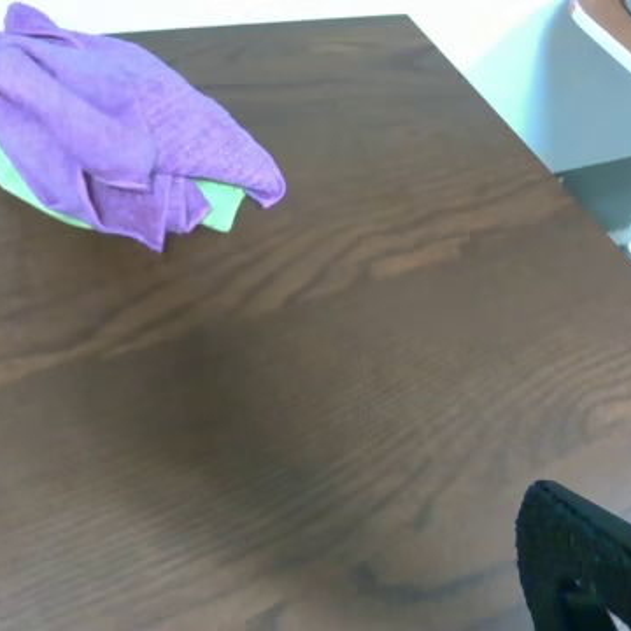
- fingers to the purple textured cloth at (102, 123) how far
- I'd put it at 329 millimetres.
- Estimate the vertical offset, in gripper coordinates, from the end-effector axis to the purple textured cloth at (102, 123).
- Move 30 millimetres up.
